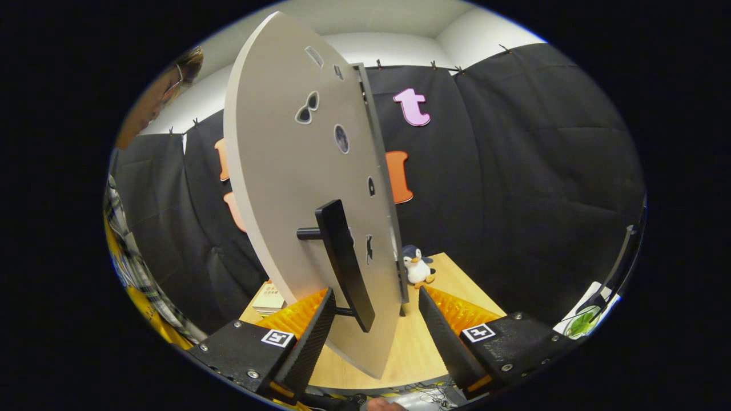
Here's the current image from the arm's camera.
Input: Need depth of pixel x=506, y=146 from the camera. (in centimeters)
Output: Somewhere near 76.6 centimeters.
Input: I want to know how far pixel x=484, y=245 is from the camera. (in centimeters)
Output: It's 103.3 centimeters away.
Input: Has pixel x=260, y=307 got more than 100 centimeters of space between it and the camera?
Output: No.
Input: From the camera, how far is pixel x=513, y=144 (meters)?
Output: I'd say 0.723 meters.
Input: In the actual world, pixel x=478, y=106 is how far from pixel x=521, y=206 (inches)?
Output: About 27.8 inches.
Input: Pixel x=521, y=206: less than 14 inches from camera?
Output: No.
